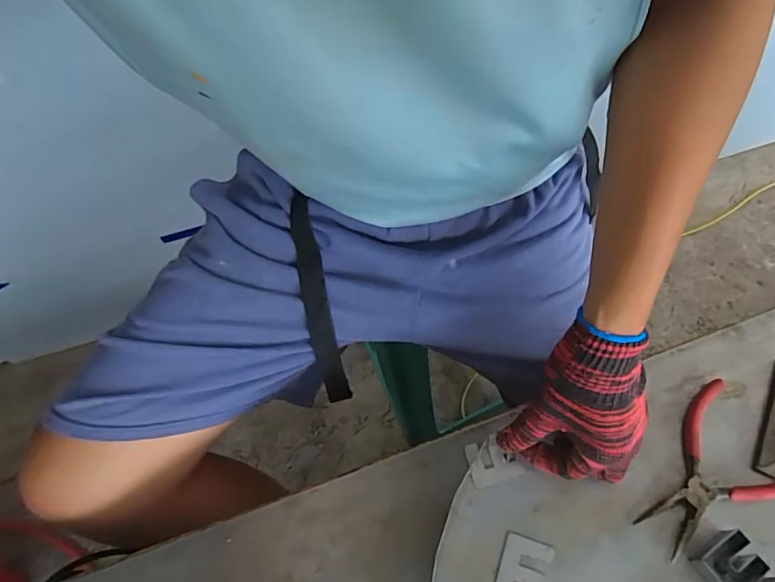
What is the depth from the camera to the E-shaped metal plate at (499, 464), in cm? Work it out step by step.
Edge pixels: (472, 485), (522, 464)
Physical span across the view ≈ 4.7 cm
Span in pixels = √((522 - 472)² + (485 - 464)²) = 54 px
Focal length ≈ 490 px
Distance = focal length × physical span / span in pixels = 490 × 4.7 / 54 = 42.6 cm
